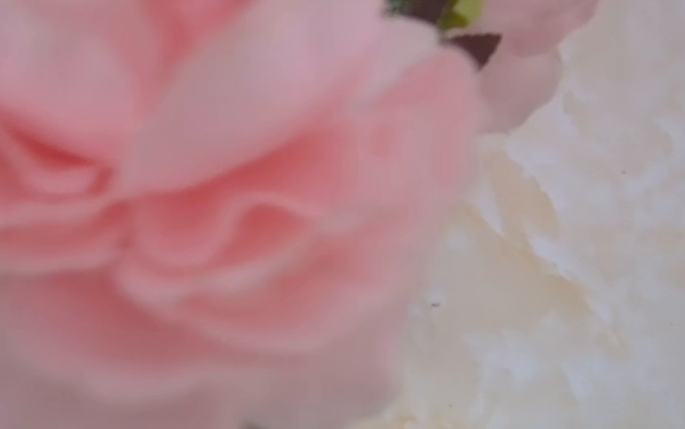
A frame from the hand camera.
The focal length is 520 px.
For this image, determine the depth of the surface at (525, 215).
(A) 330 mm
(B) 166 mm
(B) 166 mm
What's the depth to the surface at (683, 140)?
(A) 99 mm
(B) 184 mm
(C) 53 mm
(B) 184 mm
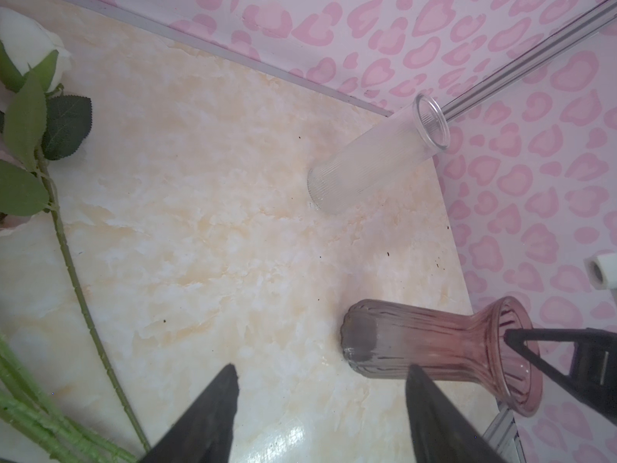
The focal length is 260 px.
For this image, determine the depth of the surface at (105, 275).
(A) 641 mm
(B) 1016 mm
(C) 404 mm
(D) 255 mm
(D) 255 mm
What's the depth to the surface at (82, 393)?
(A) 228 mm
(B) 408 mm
(A) 228 mm
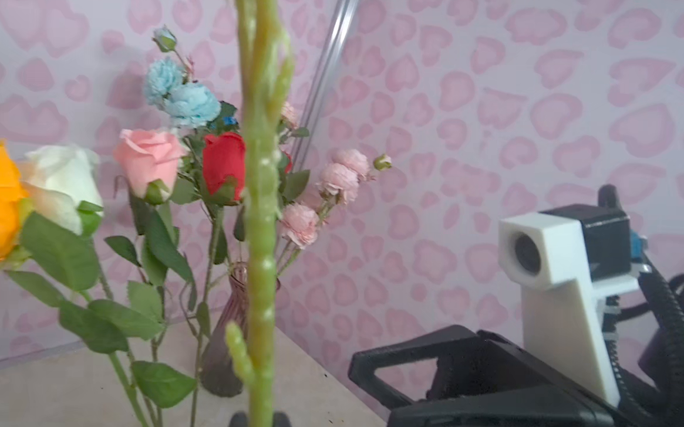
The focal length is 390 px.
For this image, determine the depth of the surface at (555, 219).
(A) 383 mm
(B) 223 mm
(B) 223 mm
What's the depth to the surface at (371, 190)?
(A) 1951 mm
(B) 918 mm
(B) 918 mm
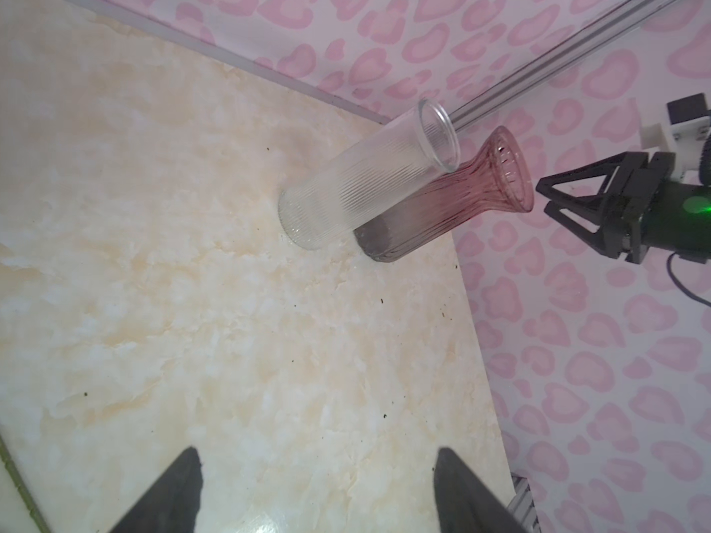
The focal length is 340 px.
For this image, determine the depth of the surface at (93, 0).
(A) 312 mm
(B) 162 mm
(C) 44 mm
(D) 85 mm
(A) 312 mm
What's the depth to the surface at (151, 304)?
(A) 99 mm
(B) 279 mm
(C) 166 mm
(B) 279 mm
